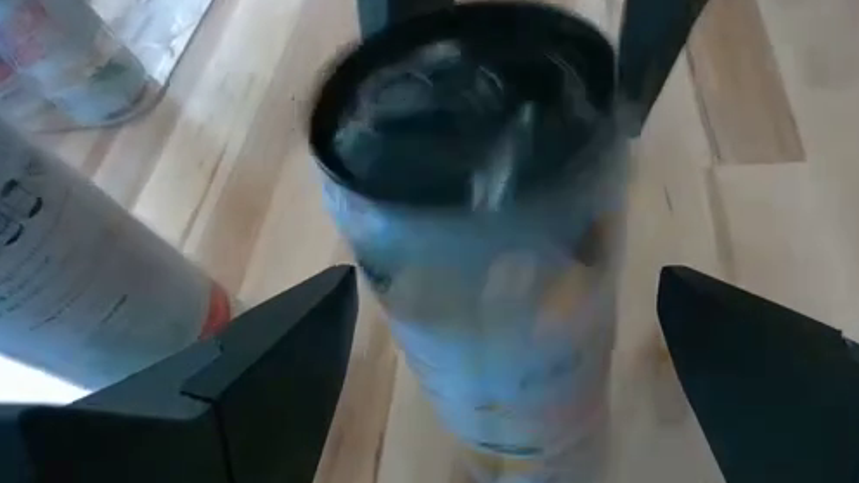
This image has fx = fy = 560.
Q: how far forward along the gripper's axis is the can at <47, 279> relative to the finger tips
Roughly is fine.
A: Approximately 0.04m.
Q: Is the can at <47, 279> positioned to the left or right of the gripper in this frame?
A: I'd say left.
